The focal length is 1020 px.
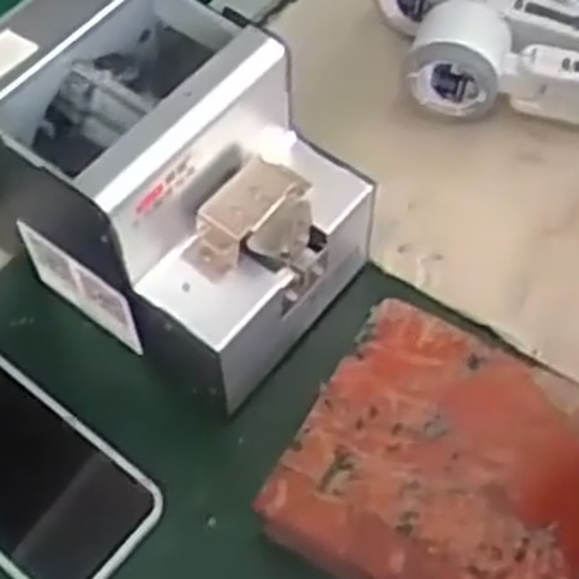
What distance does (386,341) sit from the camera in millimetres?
512

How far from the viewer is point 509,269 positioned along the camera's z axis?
1.874 ft

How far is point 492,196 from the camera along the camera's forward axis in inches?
23.62

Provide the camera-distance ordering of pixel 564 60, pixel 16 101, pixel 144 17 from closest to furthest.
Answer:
pixel 16 101 < pixel 144 17 < pixel 564 60

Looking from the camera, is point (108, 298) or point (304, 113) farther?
point (304, 113)

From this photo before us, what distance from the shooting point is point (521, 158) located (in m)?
0.612

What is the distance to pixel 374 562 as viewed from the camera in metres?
0.459

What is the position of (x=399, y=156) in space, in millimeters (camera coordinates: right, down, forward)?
(67, -81, 615)

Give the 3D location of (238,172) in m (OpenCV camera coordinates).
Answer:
(-0.024, -0.057, 0.492)

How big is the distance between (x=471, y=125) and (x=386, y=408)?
219 millimetres

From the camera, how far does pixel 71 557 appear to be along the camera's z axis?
49.7 cm

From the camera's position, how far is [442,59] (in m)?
0.596

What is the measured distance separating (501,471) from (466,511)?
0.082ft

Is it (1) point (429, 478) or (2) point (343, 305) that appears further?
(2) point (343, 305)

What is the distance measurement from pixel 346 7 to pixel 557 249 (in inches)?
8.91

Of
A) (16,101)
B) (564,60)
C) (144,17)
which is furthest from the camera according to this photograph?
(564,60)

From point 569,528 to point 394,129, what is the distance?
0.273 meters

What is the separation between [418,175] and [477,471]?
0.202 meters

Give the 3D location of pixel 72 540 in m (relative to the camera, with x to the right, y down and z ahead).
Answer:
(-0.104, 0.121, 0.501)

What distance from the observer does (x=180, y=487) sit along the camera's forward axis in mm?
514

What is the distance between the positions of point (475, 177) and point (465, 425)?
181mm

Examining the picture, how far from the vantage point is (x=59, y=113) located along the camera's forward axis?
51.3 cm

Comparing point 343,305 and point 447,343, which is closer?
point 447,343
